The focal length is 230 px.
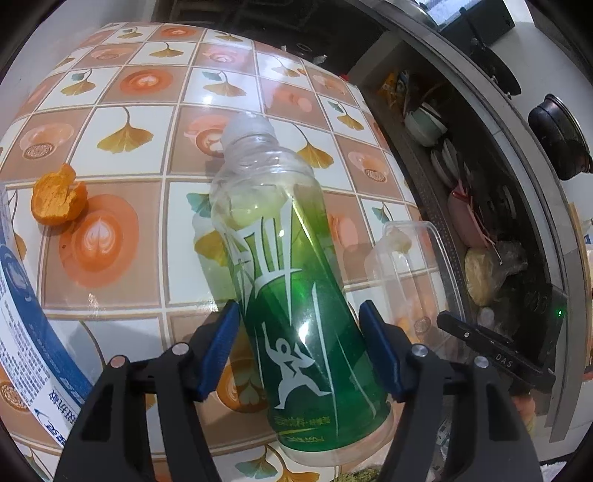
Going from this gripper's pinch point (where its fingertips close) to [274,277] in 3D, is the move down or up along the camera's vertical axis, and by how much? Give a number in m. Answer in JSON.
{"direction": "up", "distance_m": 0.022}

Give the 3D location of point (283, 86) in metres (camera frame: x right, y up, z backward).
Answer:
(-0.019, 0.233, -0.267)

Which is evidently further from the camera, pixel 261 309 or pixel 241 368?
pixel 241 368

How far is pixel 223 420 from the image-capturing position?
0.11 metres

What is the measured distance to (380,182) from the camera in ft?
0.92

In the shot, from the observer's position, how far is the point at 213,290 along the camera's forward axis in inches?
5.54

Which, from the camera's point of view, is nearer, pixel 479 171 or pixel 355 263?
pixel 355 263

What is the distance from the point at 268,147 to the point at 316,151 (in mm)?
136

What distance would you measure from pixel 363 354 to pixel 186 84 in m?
0.30

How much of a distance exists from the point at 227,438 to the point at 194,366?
0.295ft

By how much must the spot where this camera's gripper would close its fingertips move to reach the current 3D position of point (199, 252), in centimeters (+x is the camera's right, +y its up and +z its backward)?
(-6.5, 3.3, -1.4)

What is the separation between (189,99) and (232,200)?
0.580ft

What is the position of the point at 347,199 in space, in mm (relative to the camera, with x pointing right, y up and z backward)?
(54, 53, -235)

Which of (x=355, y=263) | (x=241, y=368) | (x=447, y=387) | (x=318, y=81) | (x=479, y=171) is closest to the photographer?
(x=447, y=387)

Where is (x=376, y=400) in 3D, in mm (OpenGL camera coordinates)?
(37, -70, -84)

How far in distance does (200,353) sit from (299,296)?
48 mm

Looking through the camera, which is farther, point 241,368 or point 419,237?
point 419,237

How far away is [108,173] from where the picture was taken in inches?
4.87

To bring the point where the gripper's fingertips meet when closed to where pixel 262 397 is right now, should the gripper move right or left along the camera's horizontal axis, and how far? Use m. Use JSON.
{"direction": "left", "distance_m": 0.023}

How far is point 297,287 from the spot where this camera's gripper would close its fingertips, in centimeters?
3.6

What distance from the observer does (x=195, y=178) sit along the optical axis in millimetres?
161

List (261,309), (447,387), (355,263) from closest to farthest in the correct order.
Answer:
(447,387) < (261,309) < (355,263)

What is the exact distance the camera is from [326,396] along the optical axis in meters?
0.08

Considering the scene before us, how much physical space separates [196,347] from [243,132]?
4.92 inches

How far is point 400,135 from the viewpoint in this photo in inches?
28.62

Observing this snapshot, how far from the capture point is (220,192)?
11.2 cm

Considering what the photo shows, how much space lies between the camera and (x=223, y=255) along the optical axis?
0.15 m
